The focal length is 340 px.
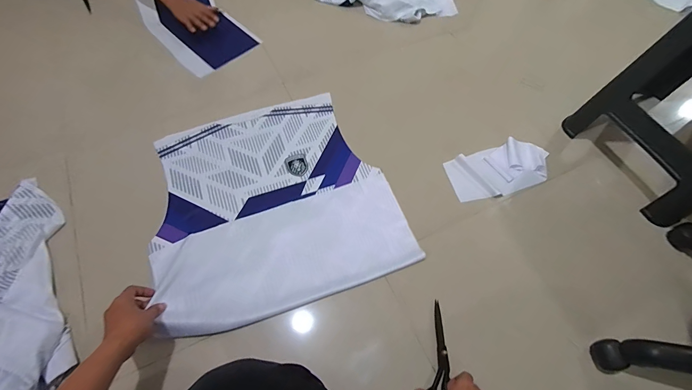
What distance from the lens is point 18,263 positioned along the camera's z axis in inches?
28.08

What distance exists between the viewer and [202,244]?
769 millimetres

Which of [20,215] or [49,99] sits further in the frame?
[49,99]

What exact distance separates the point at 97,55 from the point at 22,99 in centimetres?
28.2

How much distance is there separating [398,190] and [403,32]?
0.584m

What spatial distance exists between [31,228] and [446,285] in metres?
0.962

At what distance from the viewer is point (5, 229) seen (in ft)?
2.459

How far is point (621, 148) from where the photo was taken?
0.925 meters

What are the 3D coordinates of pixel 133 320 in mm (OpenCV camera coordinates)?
(-338, 199, 542)

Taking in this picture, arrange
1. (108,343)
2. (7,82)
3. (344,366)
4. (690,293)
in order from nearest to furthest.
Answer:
(108,343)
(344,366)
(690,293)
(7,82)

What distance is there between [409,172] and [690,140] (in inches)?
33.57

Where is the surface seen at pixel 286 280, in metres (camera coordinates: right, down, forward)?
(-0.128, 0.184, 0.733)

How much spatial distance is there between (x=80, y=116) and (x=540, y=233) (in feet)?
5.060

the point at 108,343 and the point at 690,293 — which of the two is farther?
the point at 690,293

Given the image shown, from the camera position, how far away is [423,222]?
833 mm

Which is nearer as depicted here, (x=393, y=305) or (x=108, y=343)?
(x=108, y=343)

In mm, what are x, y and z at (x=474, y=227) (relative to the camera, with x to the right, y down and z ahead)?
(320, 80, 847)

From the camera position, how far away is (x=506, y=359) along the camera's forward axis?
76.5 centimetres

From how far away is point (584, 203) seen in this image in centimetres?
85.0

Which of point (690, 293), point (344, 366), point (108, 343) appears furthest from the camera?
point (690, 293)

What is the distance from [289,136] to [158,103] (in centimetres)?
78.5

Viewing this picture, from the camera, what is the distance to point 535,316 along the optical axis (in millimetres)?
772

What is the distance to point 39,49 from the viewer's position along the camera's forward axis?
3.700ft
